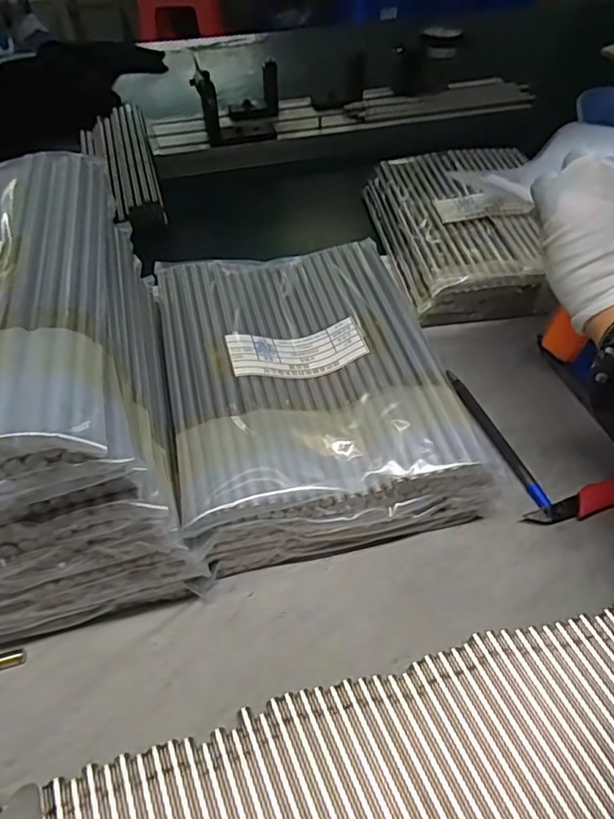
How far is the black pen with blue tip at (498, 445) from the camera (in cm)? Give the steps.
Edge pixels: (447, 370), (547, 508)
Actual size ≈ 12.9 cm
Size in the image = sqrt((547 - 447)^2 + (508 - 370)^2) = 170 px
Focal length ≈ 570 px
Depth = focal length * actual size / size in the image = 570 * 12.9 / 170 = 43.3 cm
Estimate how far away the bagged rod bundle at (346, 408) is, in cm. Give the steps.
Edge pixels: (178, 486), (491, 451)
Actual size ≈ 23.0 cm
Size in the image = sqrt((491 - 178)^2 + (486 - 451)^2) = 315 px
Depth = focal length * actual size / size in the image = 570 * 23.0 / 315 = 41.6 cm
